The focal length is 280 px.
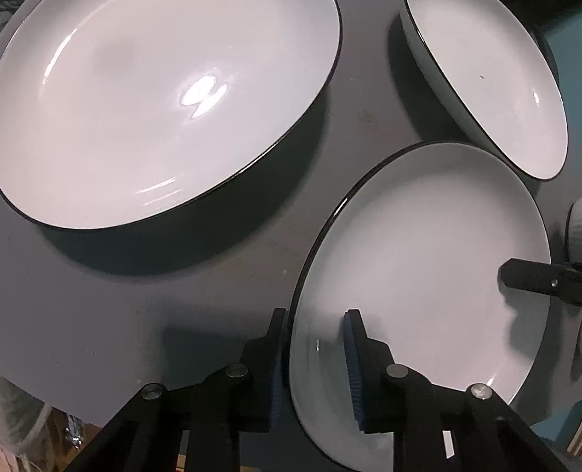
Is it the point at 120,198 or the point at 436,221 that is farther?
the point at 436,221

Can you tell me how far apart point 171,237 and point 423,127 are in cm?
16.4

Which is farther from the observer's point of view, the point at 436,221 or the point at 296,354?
the point at 436,221

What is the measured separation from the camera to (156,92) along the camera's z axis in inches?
4.79

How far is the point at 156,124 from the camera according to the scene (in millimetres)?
121

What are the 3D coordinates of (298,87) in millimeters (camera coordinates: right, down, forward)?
(2, -62, 107)

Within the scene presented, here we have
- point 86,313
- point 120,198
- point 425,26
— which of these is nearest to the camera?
point 120,198

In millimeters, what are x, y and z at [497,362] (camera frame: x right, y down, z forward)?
(130, 81, 131)

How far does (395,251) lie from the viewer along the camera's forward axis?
0.411ft

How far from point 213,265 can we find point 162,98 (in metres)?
0.091

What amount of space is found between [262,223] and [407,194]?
7.2cm

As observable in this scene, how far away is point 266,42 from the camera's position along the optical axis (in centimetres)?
12.2

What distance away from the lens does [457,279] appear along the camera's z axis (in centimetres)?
13.5

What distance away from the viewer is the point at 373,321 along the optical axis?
125mm

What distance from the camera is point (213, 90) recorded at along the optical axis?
126 mm

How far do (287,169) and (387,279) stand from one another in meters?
0.075

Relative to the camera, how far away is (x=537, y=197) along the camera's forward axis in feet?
0.612

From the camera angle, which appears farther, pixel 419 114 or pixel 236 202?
pixel 419 114

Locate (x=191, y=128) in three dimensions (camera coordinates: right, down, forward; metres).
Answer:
(-0.047, -0.051, 0.121)

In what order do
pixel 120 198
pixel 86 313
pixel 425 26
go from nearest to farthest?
1. pixel 120 198
2. pixel 86 313
3. pixel 425 26

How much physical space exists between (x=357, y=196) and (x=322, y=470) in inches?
7.21

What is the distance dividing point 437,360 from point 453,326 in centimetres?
2.2

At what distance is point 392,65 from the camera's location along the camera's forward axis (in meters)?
0.156
